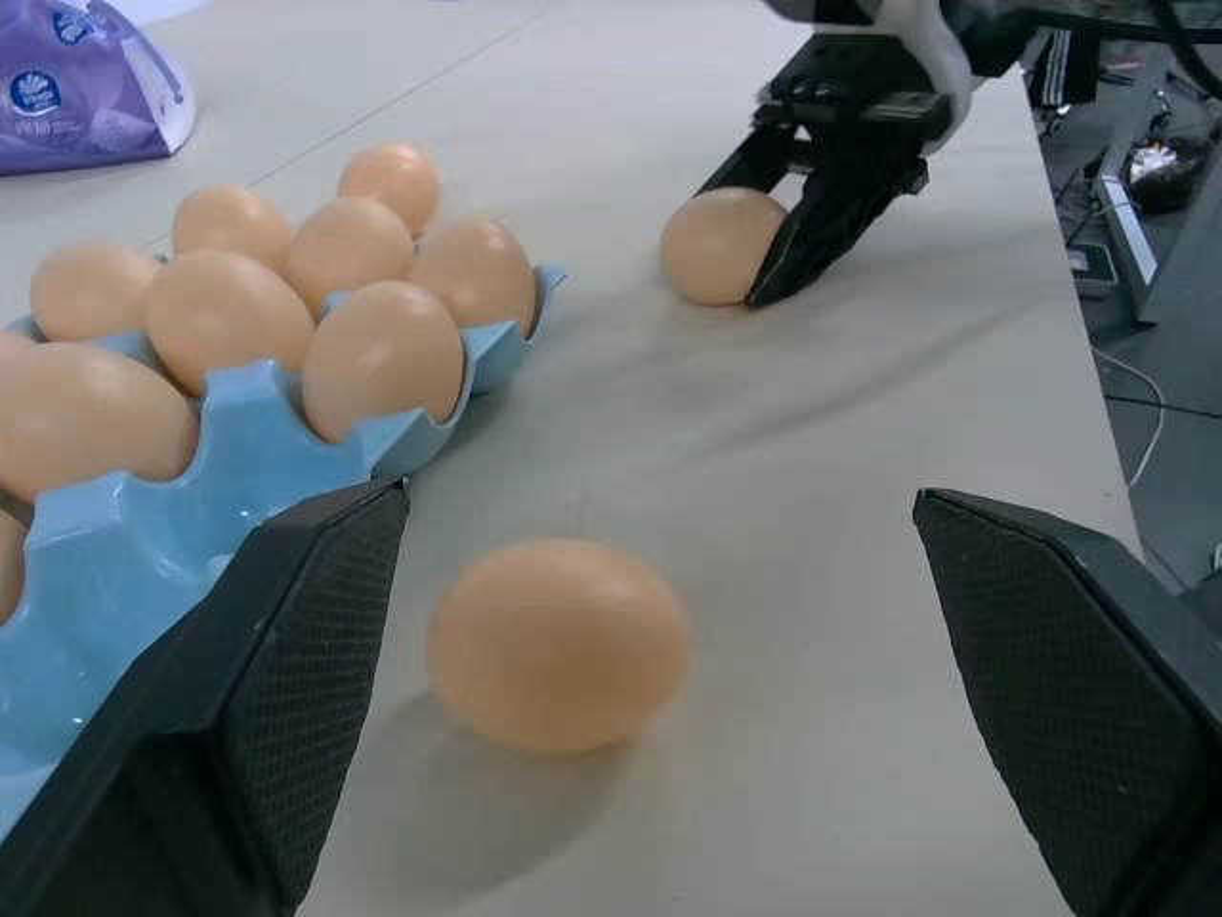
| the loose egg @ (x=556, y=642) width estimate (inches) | 1.9 |
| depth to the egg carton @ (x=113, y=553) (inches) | 6.1 |
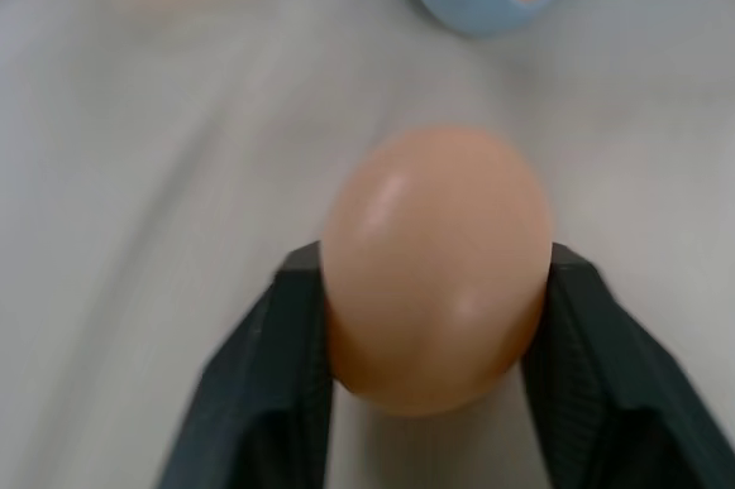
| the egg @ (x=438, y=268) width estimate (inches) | 1.3 |
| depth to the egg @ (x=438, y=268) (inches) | 2.7 |
